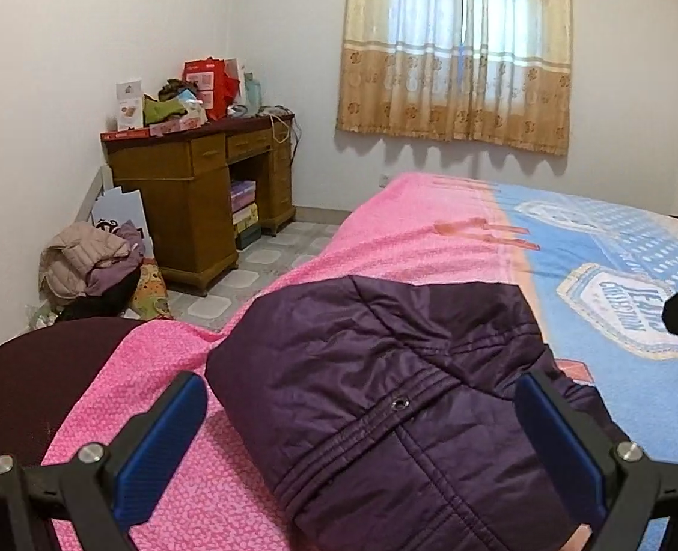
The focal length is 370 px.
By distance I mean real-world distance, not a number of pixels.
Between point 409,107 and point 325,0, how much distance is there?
35.29 inches

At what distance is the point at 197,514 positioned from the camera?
0.223m

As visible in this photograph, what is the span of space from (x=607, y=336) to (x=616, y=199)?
190.2cm

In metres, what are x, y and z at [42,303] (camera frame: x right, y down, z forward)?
(-1.219, 0.121, 1.151)

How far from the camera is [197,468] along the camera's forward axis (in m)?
0.260

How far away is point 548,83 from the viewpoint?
1.604m

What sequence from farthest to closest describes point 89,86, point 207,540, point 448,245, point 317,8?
point 317,8, point 89,86, point 448,245, point 207,540

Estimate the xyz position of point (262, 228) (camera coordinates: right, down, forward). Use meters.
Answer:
(-0.475, -0.291, 2.239)

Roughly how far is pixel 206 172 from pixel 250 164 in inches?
22.15

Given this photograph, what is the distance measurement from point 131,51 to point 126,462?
205.8 centimetres

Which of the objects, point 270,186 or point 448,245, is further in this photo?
point 270,186

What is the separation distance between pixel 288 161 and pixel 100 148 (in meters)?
1.193

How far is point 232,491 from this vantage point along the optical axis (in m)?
0.248

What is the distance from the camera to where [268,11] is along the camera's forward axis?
1.935 metres

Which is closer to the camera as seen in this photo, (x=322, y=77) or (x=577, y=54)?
(x=577, y=54)

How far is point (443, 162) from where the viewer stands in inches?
80.38

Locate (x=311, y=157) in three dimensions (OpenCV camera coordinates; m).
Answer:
(-0.184, -0.752, 2.282)

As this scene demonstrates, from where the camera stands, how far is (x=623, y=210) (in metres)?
1.127

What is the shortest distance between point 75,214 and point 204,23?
1.439m

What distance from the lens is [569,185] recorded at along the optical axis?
1.828 m

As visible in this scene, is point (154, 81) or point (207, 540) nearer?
point (207, 540)

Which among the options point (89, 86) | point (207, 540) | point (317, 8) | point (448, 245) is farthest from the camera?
point (317, 8)

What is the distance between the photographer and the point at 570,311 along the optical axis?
50.4cm
